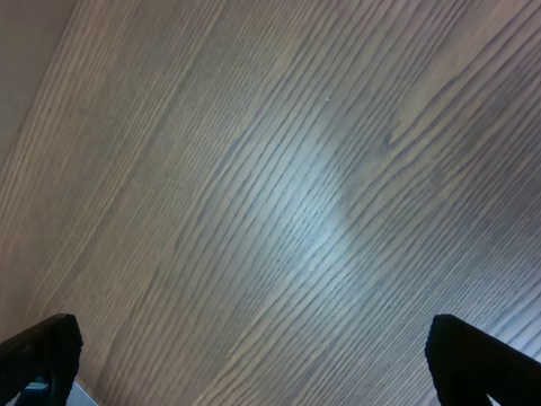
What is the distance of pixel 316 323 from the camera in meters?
0.36

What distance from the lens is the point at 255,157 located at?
36.2 centimetres

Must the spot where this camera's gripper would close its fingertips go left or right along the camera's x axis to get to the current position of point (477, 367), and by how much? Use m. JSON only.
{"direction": "right", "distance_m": 0.048}

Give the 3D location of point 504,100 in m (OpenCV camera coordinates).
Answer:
(0.188, -0.082, 0.305)

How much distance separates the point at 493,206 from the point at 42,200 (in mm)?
487

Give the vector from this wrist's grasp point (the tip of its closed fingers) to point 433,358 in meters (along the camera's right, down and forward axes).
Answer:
(0.047, 0.005, 0.001)

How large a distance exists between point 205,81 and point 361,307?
0.882 ft

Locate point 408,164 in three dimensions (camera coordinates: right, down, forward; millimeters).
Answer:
(120, -34, 327)

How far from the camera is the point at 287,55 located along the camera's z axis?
0.35 metres

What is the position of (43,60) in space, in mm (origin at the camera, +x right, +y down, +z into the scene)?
(-269, -169, 414)

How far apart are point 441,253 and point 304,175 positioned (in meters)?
0.14

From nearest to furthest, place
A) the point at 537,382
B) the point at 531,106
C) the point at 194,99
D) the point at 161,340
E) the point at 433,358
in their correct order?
the point at 537,382 < the point at 433,358 < the point at 531,106 < the point at 194,99 < the point at 161,340

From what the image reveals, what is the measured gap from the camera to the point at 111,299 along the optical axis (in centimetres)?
42.3

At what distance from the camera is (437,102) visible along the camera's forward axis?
1.040 ft

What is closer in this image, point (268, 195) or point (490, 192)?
point (490, 192)

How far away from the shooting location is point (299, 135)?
13.77 inches

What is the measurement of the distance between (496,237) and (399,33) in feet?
0.63

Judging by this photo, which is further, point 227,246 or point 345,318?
point 227,246

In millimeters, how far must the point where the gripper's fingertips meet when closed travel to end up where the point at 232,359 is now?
321

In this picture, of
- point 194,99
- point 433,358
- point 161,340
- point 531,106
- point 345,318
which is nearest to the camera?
point 433,358

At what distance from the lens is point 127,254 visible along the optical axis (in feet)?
1.35

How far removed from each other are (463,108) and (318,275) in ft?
0.63

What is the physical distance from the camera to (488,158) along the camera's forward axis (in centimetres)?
31.0

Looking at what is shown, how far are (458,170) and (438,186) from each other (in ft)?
0.06

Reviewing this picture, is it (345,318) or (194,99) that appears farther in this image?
(194,99)

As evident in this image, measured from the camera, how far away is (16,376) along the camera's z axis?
0.07 meters

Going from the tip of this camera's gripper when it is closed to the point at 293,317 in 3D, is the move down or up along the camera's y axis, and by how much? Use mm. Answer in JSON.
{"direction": "down", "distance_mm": 79}
